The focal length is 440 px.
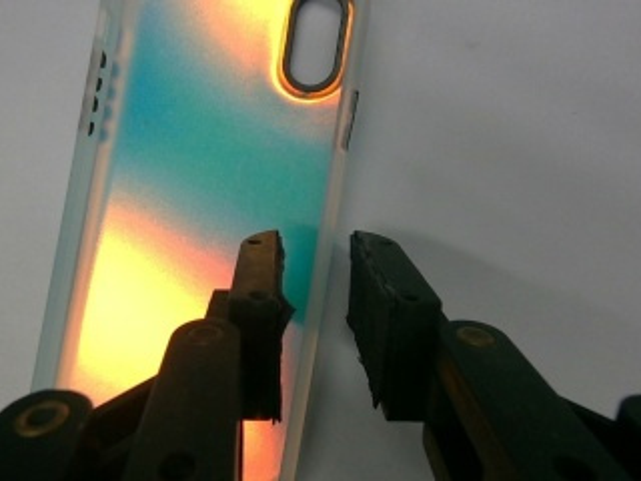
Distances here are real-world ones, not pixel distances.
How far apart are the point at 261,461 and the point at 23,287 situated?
86 mm

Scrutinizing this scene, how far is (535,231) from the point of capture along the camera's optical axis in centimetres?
11.3

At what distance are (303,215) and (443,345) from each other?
57mm

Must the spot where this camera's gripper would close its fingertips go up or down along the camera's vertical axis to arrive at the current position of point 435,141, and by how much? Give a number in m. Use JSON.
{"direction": "up", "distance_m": 0.032}

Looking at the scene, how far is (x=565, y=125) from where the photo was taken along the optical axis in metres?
0.114

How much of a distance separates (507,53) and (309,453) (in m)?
0.115

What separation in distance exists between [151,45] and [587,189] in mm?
122

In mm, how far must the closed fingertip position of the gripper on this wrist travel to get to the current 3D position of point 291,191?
21

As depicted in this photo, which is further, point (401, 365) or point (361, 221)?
point (361, 221)

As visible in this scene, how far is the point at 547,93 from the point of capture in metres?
0.114

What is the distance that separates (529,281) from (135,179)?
108 mm

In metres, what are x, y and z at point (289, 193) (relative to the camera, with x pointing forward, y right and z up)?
(0.117, -0.009, 0.013)

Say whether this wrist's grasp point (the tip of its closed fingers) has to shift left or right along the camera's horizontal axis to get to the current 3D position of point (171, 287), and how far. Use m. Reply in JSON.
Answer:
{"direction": "left", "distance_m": 0.040}

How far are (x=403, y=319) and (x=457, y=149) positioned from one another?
0.198ft

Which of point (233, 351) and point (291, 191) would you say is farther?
point (291, 191)

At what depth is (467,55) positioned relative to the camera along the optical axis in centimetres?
11.6

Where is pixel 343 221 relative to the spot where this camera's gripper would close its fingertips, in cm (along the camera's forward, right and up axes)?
(0.3, 0.8, 1.1)

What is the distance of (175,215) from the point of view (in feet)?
0.390

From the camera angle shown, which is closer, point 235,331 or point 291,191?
point 235,331

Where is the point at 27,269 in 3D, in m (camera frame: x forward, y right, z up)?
(0.121, -0.087, -0.009)

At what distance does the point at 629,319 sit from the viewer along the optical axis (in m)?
0.111

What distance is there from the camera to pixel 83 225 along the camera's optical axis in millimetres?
121

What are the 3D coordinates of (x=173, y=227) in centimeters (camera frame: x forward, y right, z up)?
(11.9, -4.1, 0.4)

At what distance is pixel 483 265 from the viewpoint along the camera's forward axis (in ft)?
0.372

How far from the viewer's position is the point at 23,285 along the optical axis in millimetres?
121
